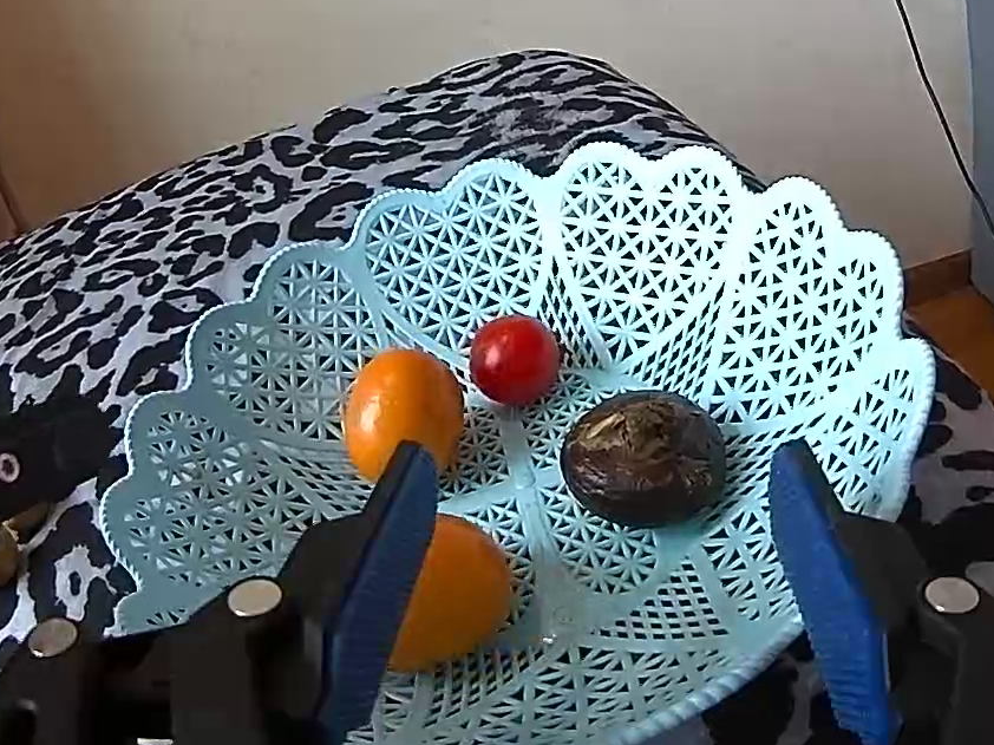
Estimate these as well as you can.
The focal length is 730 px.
I'm about to grab the tomato near <516, 355>. How wide is it? Use a full sentence.
The tomato near <516, 355> is approximately 29 millimeters in width.

How wide is the dark fruit near <647, 457> from the gripper's point of view? Use a full sentence.
To fit around the dark fruit near <647, 457>, the fingers should spread 42 millimeters.

Tell which is farther away: the dark fruit near <647, 457> or the smaller orange near <457, 606>. Use a full sentence.
From the camera's viewpoint, the farther of the dark fruit near <647, 457> and the smaller orange near <457, 606> is the dark fruit.

